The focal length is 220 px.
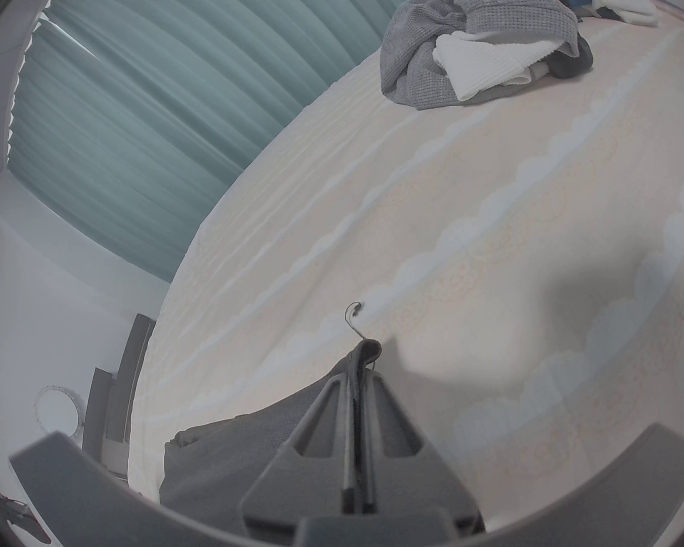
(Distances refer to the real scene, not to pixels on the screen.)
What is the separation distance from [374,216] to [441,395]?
0.380 feet

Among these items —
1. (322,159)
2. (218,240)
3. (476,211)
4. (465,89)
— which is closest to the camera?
(476,211)

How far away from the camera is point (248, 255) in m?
0.28

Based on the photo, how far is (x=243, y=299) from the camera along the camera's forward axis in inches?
9.04

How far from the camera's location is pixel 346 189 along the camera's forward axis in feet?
0.62

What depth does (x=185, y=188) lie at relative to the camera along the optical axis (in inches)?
52.56

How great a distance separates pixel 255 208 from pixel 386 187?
12.62 inches

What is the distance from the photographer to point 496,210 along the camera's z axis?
0.293ft

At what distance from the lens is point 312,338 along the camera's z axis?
0.13 metres

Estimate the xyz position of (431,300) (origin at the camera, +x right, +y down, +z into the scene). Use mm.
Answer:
(41, 13, 94)

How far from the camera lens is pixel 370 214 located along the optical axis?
0.493 ft

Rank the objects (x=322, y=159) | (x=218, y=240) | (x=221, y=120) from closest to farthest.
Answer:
(x=322, y=159), (x=218, y=240), (x=221, y=120)

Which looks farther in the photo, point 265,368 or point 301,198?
point 301,198

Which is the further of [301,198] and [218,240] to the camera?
[218,240]

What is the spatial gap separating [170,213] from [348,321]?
2007 mm

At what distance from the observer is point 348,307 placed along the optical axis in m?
0.12

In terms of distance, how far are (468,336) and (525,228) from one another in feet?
0.18

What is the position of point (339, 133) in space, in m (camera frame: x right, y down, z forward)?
(-0.006, -0.210, 0.289)

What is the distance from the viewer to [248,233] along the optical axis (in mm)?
336

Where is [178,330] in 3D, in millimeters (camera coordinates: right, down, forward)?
(-361, 128, 406)

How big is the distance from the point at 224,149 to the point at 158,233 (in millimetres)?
1053

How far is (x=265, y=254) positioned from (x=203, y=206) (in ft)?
5.46

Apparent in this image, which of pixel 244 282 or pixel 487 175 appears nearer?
pixel 487 175
